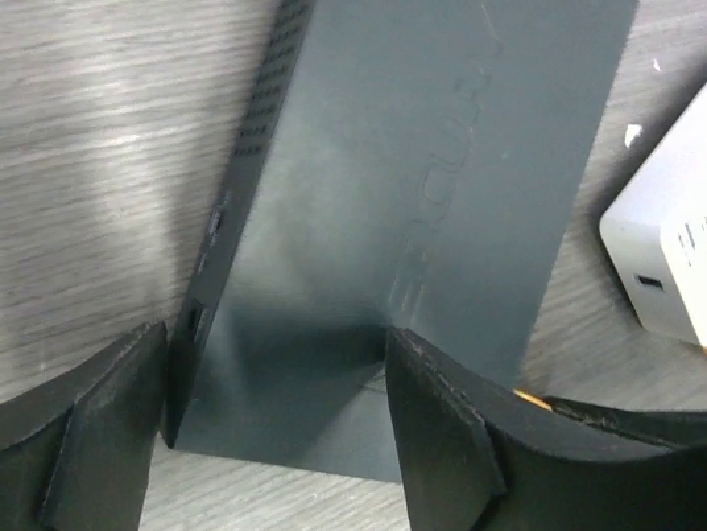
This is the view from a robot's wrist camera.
**Question:** What's the z-distance of the switch at (424,198) from the camera?
(a) 32.5 cm
(b) 15.0 cm
**Answer:** b

**Question:** Between the surface at (575,447) and the surface at (128,29), what's closest to the camera?
(a) the surface at (128,29)
(b) the surface at (575,447)
**Answer:** b

**Question:** Along the viewing direction, how far away is the surface at (298,345)?
(a) 13.9 cm
(b) 24.9 cm
(c) 44.8 cm
**Answer:** a

**Question:** Tell me how far into the scene the surface at (509,171) sits, measured from the camera.
(a) 16.2 cm
(b) 25.1 cm
**Answer:** a

**Question:** How far off is the switch at (424,198) from the surface at (151,239)?
(a) 7.1 cm
(b) 4.4 cm
**Answer:** a

